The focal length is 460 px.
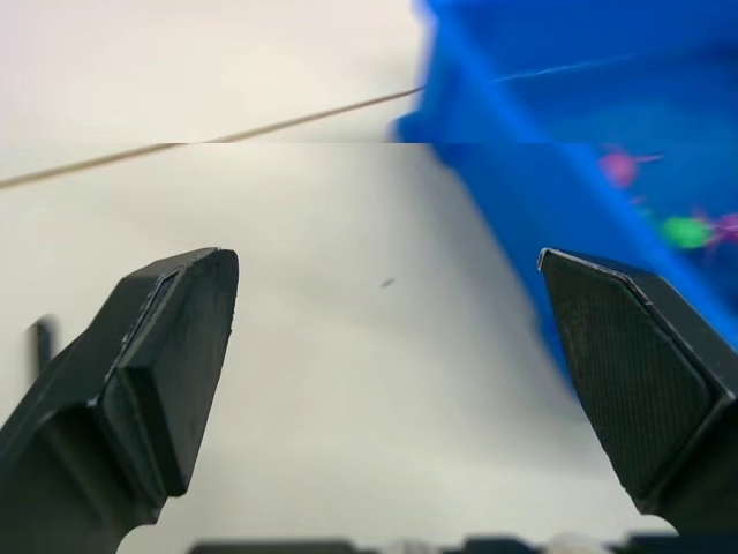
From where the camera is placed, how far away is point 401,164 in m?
0.229

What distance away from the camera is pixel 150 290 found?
0.067m

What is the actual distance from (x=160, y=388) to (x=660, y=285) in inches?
2.94

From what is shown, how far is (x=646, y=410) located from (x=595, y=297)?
0.063ft

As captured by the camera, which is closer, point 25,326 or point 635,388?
point 635,388

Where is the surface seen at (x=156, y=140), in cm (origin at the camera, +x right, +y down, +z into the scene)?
(-10.3, -6.4, 22.3)

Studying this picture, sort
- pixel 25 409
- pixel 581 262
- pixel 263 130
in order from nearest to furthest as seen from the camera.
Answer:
1. pixel 25 409
2. pixel 581 262
3. pixel 263 130

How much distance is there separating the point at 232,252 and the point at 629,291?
0.074m

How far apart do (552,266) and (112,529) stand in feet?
0.287

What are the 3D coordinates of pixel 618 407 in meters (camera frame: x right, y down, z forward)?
(0.041, 0.023, 0.072)

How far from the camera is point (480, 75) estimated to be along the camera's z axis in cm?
17.2

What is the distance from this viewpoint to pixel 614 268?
2.92 inches

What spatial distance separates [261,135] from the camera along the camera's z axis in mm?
234

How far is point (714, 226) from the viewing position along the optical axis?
205 millimetres

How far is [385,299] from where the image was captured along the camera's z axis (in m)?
0.185

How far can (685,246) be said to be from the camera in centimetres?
19.8

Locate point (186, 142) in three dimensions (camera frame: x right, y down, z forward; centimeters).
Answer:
(-8.9, -6.3, 22.5)

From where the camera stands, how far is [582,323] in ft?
0.266

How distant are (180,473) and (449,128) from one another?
18.3 cm

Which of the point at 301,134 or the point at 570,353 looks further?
the point at 301,134

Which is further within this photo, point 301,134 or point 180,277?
point 301,134

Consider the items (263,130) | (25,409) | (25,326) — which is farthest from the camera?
(263,130)
